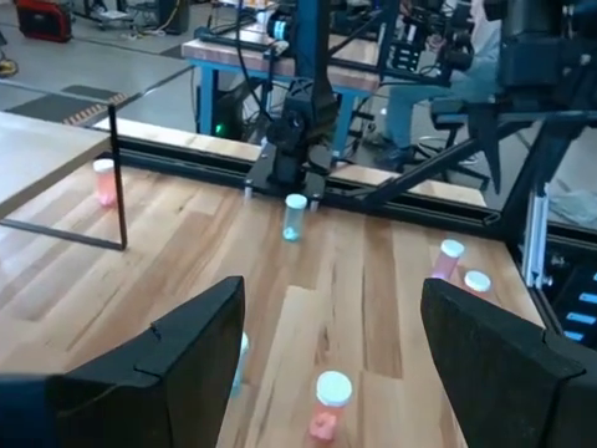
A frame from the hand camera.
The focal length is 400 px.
Could you tell me whether the cap at (x=333, y=385) would fit into a gap 50 millimetres wide? Write 1 for yes and 0 for no.
=> 1
Which object, the cap at (x=333, y=385) or the pink bottle at (x=453, y=248), has more distance to the camera?
=> the pink bottle
